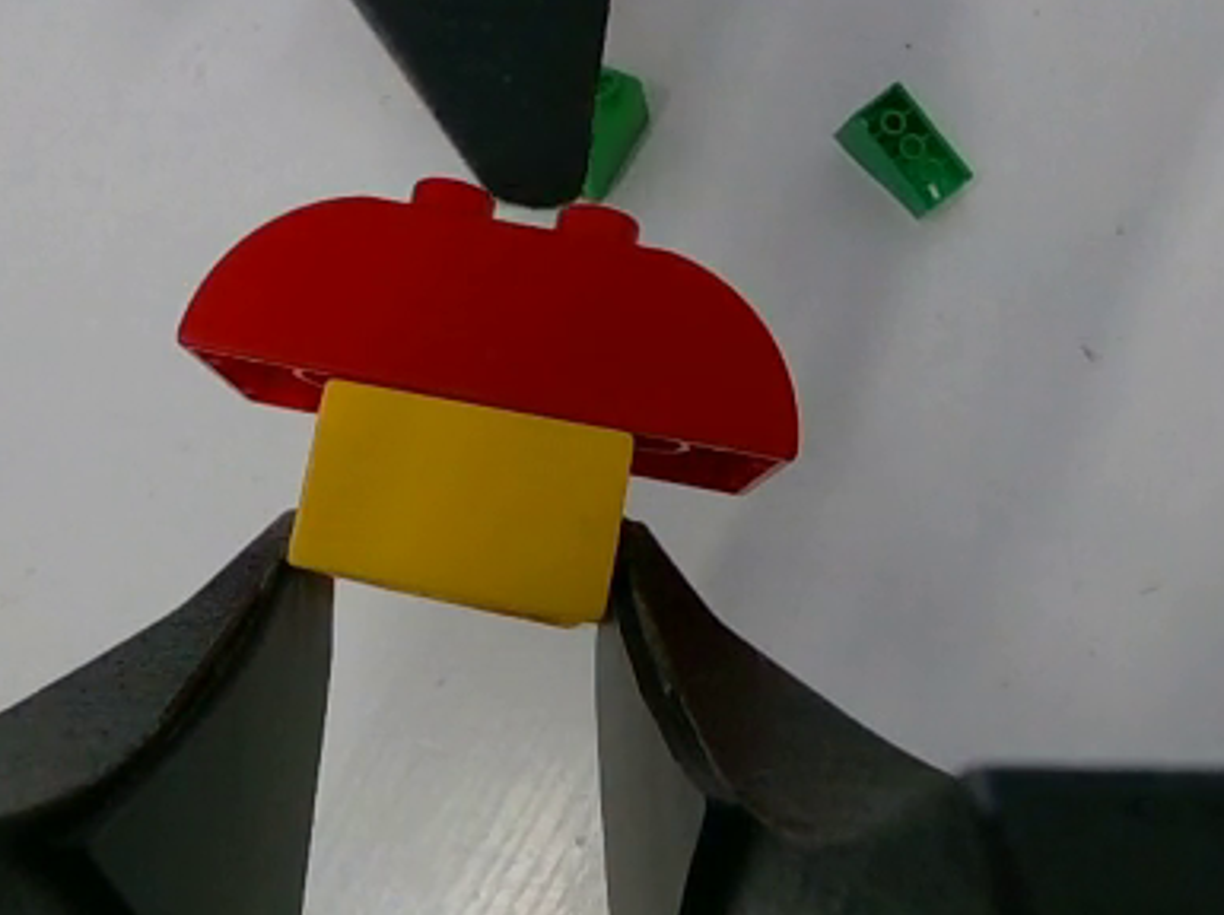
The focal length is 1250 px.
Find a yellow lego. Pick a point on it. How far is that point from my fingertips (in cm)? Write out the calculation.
Where the fingertips would meet: pixel (464, 543), depth ≈ 14.9 cm
Yellow lego: pixel (456, 506), depth ≈ 12.1 cm
Forward = object depth - fingertip depth = 12.1 - 14.9 = -2.8 cm
Right of the fingertips ≈ 0.0 cm
Down from the fingertips ≈ -0.7 cm
Straight-line distance = sqrt(forward^2 + right^2 + down^2) = sqrt((-2.8)^2 + 0.0^2 + (-0.7)^2) = 2.9 cm
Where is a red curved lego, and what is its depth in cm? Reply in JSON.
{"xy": [488, 335], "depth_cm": 12.4}
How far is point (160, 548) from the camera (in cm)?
34.3
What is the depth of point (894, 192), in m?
0.33
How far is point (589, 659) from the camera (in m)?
0.31
